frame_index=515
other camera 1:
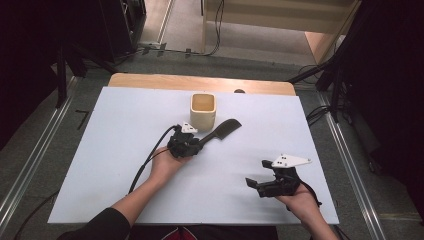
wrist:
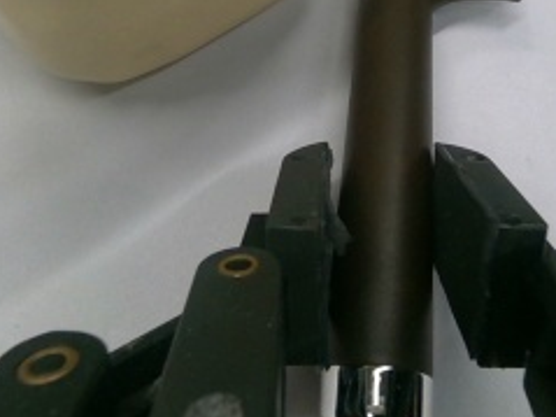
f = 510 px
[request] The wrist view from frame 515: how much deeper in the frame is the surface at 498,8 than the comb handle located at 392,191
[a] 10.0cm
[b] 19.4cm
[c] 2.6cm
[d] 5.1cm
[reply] [d]
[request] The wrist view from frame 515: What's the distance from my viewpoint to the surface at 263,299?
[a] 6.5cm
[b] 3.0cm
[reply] [a]
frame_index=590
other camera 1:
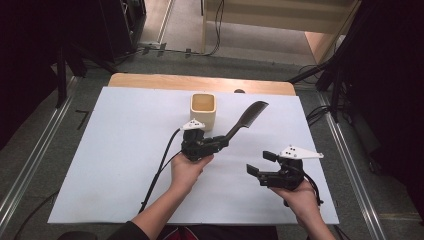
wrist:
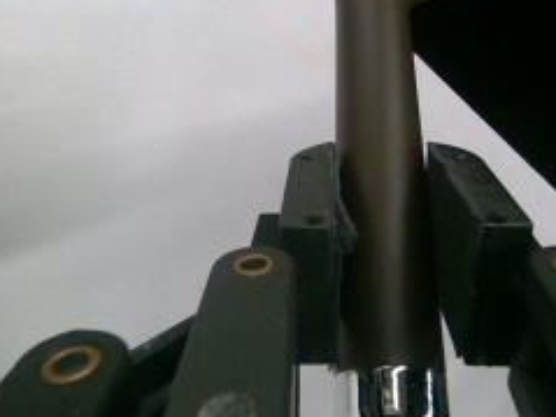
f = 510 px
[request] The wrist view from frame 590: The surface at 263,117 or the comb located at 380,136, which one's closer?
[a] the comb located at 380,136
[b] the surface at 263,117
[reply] [a]
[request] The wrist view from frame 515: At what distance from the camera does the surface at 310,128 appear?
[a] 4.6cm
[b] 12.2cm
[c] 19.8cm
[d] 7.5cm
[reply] [b]
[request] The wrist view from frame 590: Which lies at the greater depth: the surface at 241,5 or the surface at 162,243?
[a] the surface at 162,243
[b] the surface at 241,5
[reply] [b]
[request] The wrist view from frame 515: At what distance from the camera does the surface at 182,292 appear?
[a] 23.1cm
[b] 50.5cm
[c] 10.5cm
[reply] [c]
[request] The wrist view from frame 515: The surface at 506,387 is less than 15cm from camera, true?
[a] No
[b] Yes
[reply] [b]
